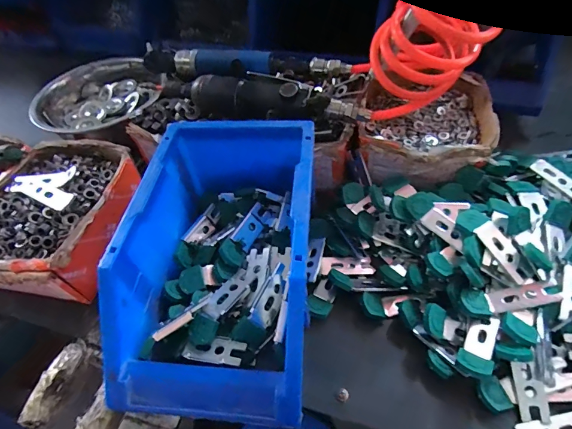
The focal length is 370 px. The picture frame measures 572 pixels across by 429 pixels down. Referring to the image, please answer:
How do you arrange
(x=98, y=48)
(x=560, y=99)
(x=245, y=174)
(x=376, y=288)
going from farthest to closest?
(x=98, y=48)
(x=560, y=99)
(x=245, y=174)
(x=376, y=288)

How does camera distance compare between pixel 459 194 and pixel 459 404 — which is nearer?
pixel 459 404

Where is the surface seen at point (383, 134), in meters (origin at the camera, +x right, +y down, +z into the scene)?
(0.117, -0.096, 0.442)

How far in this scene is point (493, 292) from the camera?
0.317 meters

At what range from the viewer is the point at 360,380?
1.010 feet

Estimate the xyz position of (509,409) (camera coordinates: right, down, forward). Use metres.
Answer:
(0.173, 0.151, 0.285)

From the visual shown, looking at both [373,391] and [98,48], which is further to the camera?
[98,48]

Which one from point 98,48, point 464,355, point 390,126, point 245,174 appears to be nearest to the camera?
point 464,355

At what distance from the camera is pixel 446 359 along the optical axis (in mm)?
303

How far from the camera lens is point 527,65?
19.39 inches

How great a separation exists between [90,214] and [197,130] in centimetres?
13.1

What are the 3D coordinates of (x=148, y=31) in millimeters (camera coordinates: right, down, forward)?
(-235, -313, 630)

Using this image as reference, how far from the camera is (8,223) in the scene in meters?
0.363

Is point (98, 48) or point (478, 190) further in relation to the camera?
point (98, 48)

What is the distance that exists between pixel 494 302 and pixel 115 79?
0.598 m

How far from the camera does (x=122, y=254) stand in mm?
281

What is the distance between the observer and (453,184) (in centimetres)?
37.8

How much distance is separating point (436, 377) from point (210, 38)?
63.8cm

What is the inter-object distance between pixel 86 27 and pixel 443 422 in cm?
88.2

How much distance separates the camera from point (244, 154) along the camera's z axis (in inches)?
15.55

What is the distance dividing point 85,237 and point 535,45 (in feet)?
1.981

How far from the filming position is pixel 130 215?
0.297 m

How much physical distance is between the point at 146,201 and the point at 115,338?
0.109 m
